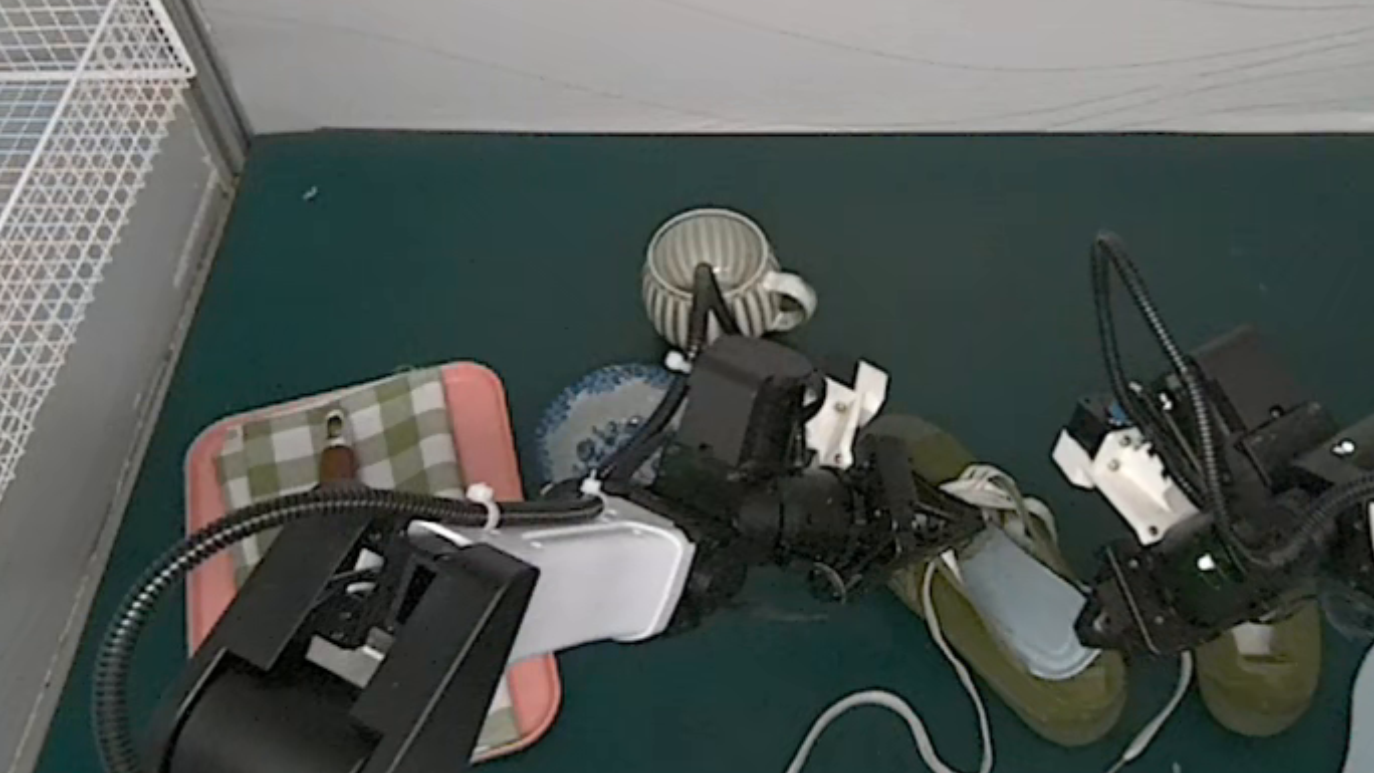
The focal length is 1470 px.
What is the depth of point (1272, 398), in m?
0.72
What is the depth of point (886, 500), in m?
0.83
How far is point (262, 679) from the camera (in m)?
0.52
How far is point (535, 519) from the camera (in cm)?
62.6
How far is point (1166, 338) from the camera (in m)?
0.73
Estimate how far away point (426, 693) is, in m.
0.50
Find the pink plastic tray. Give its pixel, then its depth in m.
(483, 404), 1.063 m
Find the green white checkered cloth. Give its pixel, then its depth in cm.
(404, 436), 103.7 cm
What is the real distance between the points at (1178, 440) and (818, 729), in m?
0.32
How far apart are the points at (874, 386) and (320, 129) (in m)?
0.60
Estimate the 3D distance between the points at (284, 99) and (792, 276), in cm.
48.9
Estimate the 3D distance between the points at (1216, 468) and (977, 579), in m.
0.24
